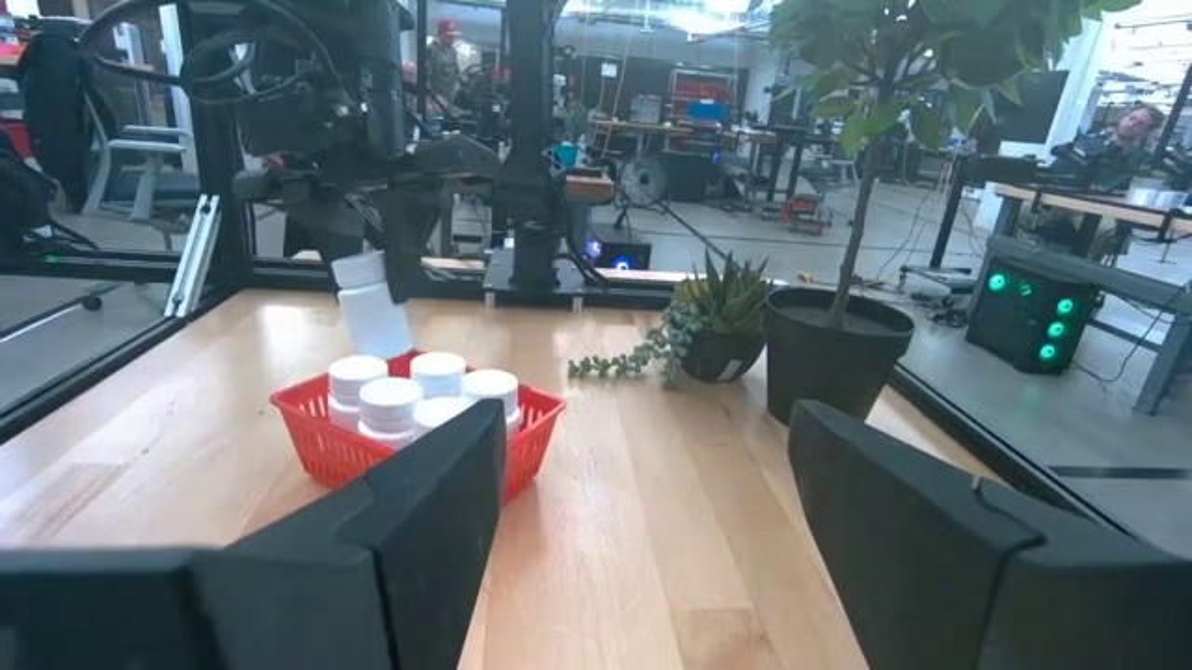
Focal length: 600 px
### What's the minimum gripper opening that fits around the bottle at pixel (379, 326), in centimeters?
3 cm

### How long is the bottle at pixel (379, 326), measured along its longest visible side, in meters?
0.07 m

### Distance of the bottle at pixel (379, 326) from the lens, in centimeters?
40 cm

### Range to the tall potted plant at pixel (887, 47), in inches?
15 in

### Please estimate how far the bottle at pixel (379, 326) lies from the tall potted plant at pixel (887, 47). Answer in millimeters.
383 mm

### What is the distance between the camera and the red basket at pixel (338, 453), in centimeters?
35 cm

